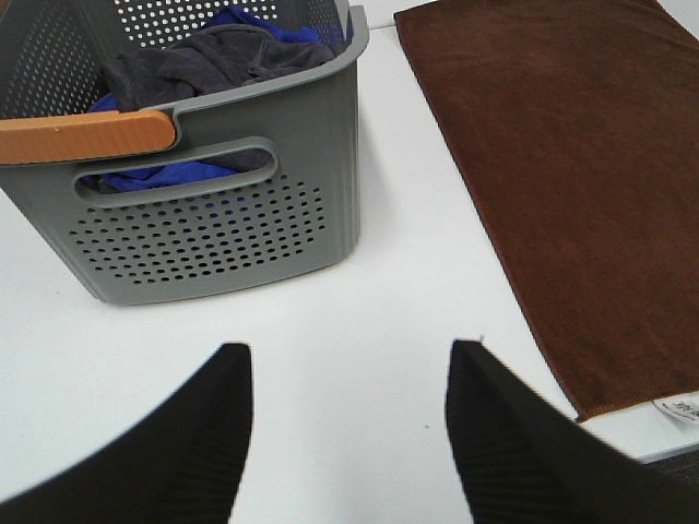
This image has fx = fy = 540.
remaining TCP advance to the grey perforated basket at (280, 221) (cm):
26
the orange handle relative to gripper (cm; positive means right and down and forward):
-12, -2, 19
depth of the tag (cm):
35
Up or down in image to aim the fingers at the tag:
down
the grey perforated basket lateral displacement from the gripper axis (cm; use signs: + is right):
-4
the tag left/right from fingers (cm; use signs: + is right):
22
